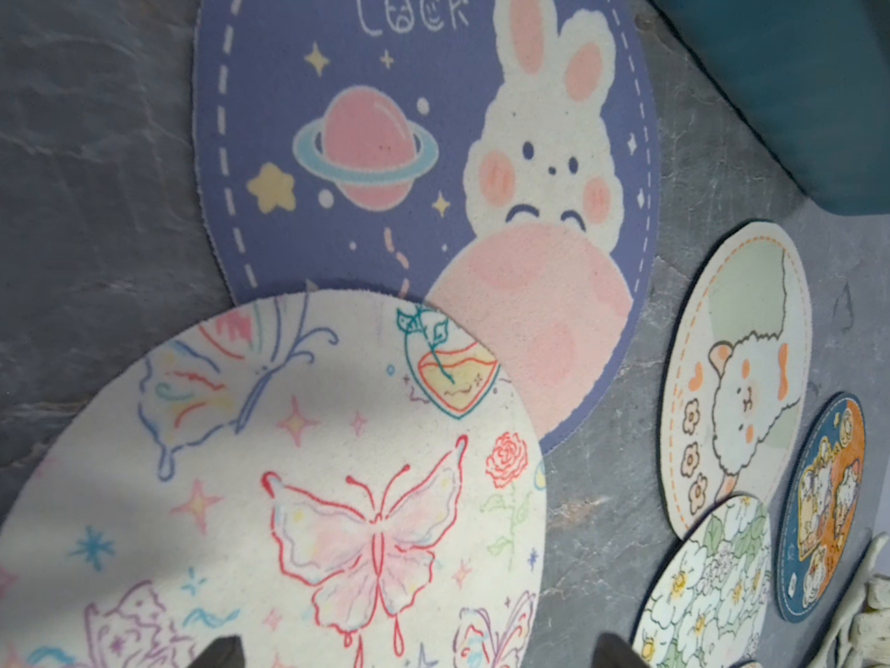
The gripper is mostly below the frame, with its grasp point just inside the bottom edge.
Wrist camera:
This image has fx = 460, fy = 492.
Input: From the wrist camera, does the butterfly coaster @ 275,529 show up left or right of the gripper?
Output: Left
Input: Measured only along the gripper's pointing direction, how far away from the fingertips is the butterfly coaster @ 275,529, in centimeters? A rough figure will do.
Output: Approximately 3 cm
